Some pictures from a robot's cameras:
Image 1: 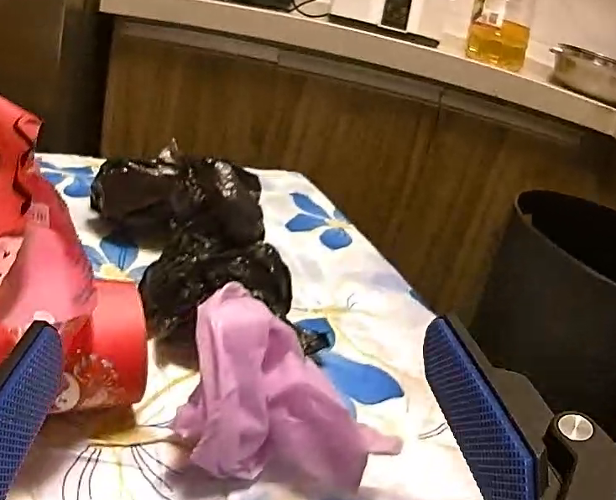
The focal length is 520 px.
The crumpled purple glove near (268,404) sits 175mm from the camera.
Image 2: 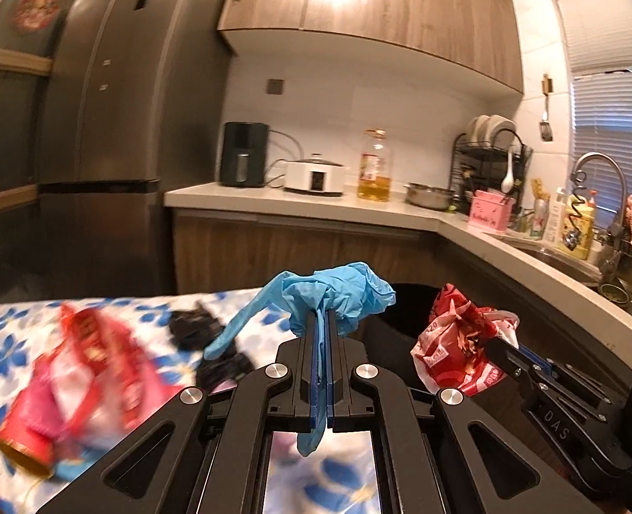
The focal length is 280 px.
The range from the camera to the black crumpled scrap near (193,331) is 339mm.
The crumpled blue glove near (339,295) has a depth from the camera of 131mm.
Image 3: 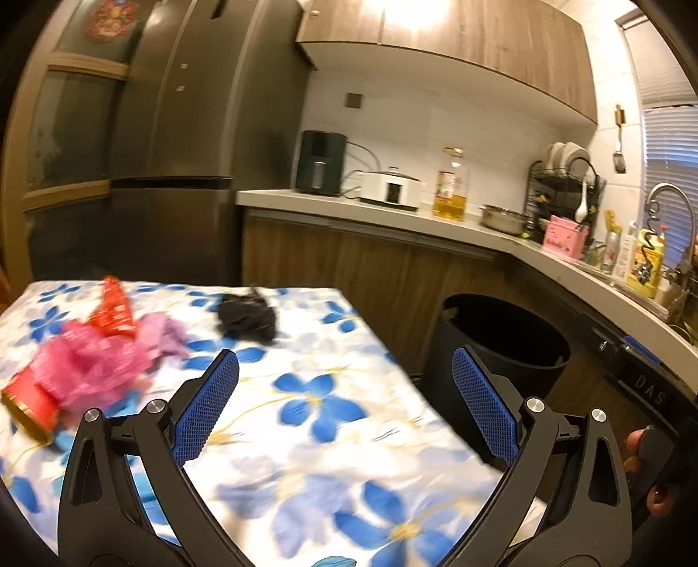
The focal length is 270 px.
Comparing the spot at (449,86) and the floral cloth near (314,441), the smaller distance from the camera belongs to the floral cloth near (314,441).
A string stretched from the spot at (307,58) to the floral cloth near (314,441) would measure 1503mm.
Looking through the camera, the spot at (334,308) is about 488mm away.
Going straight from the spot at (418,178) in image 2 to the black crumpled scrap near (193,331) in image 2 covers 1405mm.
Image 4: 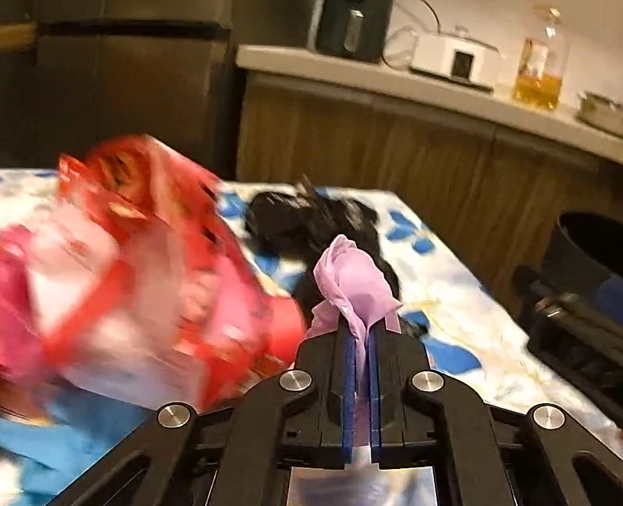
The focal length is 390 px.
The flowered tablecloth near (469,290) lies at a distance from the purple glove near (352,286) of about 273mm.
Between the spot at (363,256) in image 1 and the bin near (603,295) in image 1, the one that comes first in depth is the bin near (603,295) in image 1.
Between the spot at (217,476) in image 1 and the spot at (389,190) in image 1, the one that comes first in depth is the spot at (217,476) in image 1.
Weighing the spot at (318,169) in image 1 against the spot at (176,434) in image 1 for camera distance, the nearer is the spot at (176,434) in image 1.
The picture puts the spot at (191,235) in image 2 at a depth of 904mm.
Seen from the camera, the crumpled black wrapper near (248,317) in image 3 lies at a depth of 314mm.
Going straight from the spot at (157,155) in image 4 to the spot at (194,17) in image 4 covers 701mm.
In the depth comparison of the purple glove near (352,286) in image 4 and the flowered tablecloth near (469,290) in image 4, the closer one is the purple glove.
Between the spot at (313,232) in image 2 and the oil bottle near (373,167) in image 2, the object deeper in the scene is the oil bottle near (373,167) in image 2.
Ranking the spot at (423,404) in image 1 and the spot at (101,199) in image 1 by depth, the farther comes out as the spot at (101,199) in image 1.
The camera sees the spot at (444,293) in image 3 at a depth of 886mm.
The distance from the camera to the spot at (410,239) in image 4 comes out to 449mm.
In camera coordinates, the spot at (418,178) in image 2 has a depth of 1405mm.
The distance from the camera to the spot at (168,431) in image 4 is 69mm.
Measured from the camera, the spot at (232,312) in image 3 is 312mm away.
